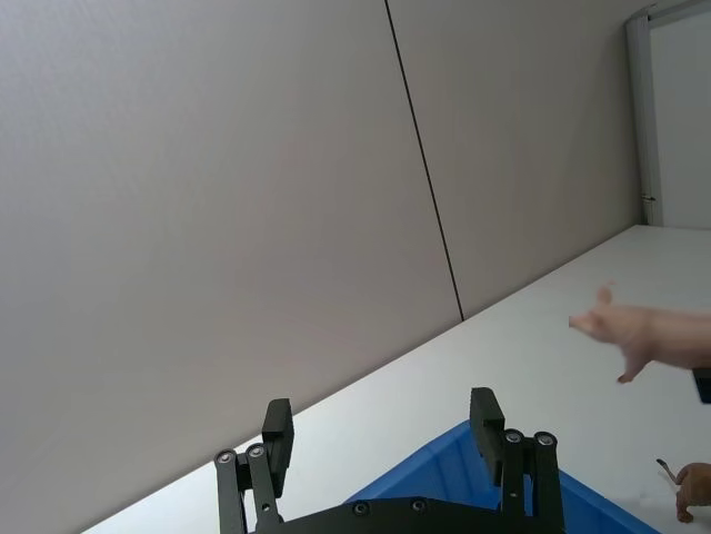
Operator: Guess how far point x=152, y=138 is from the lens. (Unit: cm) Just the number.
Robot: 45.1
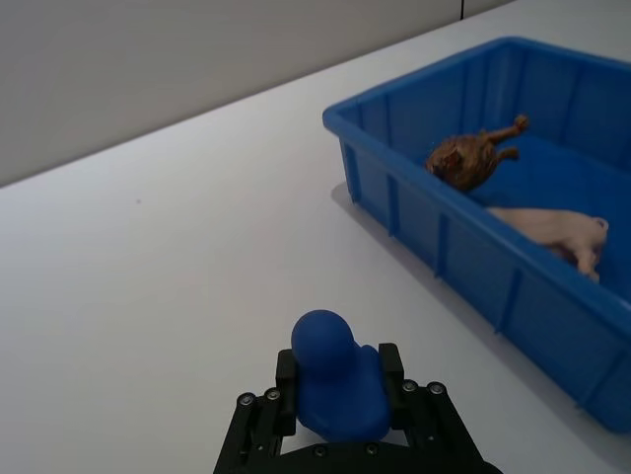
Operator: Guess how far point x=335, y=450 is from the lens. (Unit: cm) Just the number.
Robot: 11.9
